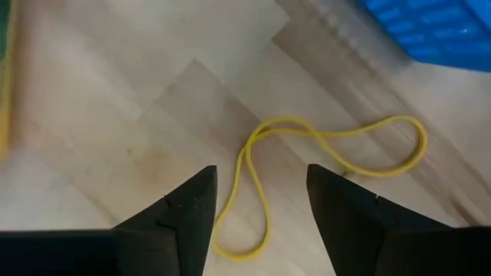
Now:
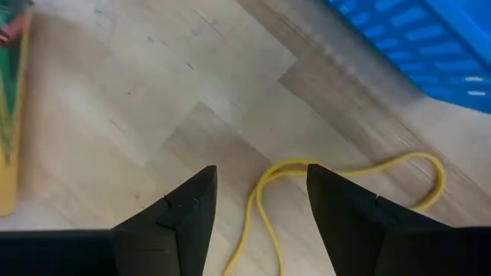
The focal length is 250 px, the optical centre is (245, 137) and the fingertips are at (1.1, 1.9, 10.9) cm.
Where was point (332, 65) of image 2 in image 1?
[325, 27]
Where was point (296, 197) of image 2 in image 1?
[284, 153]
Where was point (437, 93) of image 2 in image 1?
[428, 57]
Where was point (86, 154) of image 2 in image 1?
[78, 107]
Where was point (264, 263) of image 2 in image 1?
[251, 218]
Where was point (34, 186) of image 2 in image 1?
[26, 137]
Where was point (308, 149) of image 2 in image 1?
[296, 107]
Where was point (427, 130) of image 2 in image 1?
[412, 95]
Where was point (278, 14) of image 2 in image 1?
out of view
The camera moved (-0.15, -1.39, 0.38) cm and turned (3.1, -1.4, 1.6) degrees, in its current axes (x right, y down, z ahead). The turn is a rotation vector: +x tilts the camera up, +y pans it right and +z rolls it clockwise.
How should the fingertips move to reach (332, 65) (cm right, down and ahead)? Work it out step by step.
Same point in image 1: (325, 27)
Lens distortion: small
With the camera's turn undone = (325, 27) rotated by (-3.1, 1.4, -1.6) degrees = (327, 40)
Parallax in y = 40 − 65 = -25 px
Pixels from centre = 40 − 137 = -97 px
Depth = (focal length × move down − pixels from centre × move ahead) / parallax = (250 × (-1.39) − (-97) × 0.38) / (-25) = (-347.5 − (-36.86)) / (-25) = -310.64 / (-25) = 12.4 cm
Right of the camera = (x − centre x) × depth / focal length = (332 − 245) × 12.4 / 250 = 4.3 cm
Down from the camera = (y − centre y) × depth / focal length = (65 − 137) × 12.4 / 250 = -3.6 cm
From the fingertips = (right, down, depth) − fingertips = (4.3, -3.6, 12.4) − (1.1, 1.9, 10.9) = (3.2, -5.5, 1.5) cm
Is that point where the fingertips would close? no
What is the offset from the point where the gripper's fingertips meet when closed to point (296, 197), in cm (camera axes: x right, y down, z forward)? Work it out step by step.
Same point in image 1: (284, 153)
Lens distortion: small
With the camera's turn undone = (284, 153) rotated by (-3.1, 1.4, -1.6) degrees = (291, 166)
Parallax in y = 166 − 197 = -31 px
Pixels from centre = 166 − 137 = 29 px
Depth = (focal length × move down − pixels from centre × move ahead) / parallax = (250 × (-1.39) − 29 × 0.38) / (-31) = (-347.5 − 11.02) / (-31) = -358.52 / (-31) = 11.6 cm
Right of the camera = (x − centre x) × depth / focal length = (296 − 245) × 11.6 / 250 = 2.4 cm
Down from the camera = (y − centre y) × depth / focal length = (197 − 137) × 11.6 / 250 = 2.8 cm
From the fingertips = (right, down, depth) − fingertips = (2.4, 2.8, 11.6) − (1.1, 1.9, 10.9) = (1.3, 0.9, 0.7) cm
Is that point where the fingertips would close? maybe
